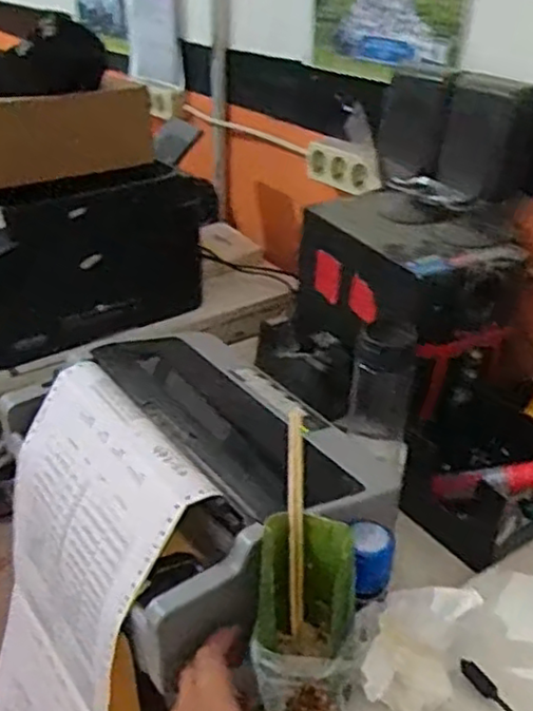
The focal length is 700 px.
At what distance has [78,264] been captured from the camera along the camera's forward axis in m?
0.923

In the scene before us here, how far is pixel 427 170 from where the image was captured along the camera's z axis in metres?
0.811

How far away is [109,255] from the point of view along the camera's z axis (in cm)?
94.5

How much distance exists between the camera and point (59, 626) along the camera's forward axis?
0.682m

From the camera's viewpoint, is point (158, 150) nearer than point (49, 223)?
No

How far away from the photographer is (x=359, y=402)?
0.753 meters

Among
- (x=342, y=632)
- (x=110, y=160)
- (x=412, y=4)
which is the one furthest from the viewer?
(x=110, y=160)

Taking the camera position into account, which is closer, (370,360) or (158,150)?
(370,360)

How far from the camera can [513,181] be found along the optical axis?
30.26 inches

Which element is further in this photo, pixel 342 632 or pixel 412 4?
pixel 412 4

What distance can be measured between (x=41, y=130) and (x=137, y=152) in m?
0.150

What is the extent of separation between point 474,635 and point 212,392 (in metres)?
0.329

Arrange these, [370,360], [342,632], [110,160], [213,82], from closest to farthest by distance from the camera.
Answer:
[342,632] < [370,360] < [110,160] < [213,82]

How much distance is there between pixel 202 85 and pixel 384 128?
0.578 meters

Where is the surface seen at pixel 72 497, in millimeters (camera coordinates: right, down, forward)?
(-180, 132, 636)

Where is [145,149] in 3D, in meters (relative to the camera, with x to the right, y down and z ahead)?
(-0.174, -0.294, 1.000)

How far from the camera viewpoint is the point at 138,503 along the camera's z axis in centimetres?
57.9

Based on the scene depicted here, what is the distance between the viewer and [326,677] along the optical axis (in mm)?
514

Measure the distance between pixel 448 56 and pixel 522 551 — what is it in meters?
0.565

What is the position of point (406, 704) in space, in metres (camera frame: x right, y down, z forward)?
(0.107, 0.267, 0.539)

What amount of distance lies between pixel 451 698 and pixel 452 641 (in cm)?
4.6

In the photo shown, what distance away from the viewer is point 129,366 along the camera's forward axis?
2.489ft

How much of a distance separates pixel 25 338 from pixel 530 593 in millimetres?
682
